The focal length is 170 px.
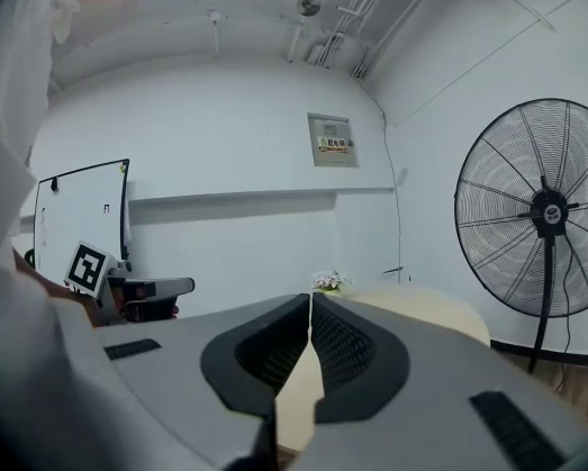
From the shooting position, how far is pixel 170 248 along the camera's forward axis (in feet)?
3.90

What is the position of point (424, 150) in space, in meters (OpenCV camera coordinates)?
(1.193, -0.764, 1.162)

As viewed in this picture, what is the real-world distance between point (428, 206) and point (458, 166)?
17.54 inches

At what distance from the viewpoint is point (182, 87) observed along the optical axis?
43.59 inches

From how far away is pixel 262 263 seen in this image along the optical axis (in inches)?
53.32

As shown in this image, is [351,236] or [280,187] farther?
[351,236]

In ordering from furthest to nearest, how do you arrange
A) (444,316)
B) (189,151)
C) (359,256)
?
(359,256)
(189,151)
(444,316)

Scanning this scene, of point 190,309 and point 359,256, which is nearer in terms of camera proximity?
point 190,309

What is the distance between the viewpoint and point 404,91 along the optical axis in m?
1.14

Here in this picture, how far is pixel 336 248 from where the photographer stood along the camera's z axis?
150.7 cm

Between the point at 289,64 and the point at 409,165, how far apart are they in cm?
175.5

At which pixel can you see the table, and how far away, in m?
(427, 307), 0.585 m

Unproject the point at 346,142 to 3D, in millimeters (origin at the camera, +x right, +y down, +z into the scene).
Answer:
(515, -924, 1469)

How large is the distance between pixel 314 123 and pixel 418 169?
1120 millimetres

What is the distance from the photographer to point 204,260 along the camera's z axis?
4.097ft

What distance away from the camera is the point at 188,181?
1.12 metres

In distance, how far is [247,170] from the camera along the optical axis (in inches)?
47.96

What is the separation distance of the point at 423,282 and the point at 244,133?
217.6 cm
